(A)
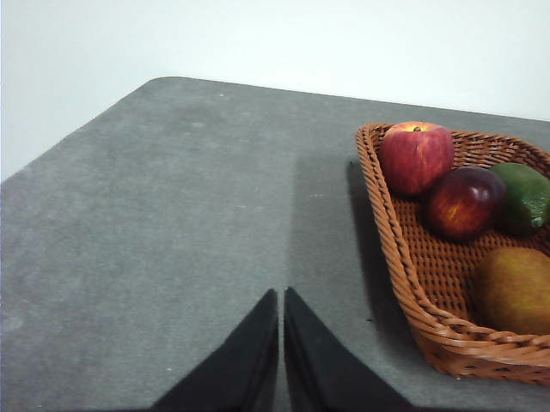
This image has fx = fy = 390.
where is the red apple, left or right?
right

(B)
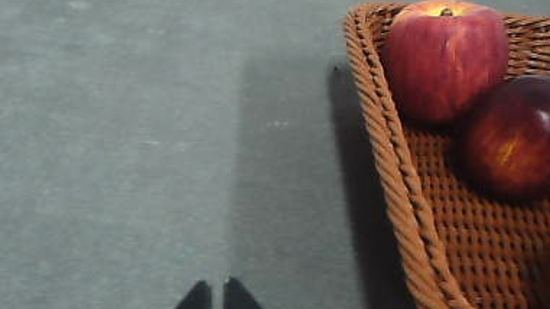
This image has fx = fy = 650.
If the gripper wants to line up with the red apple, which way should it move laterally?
right

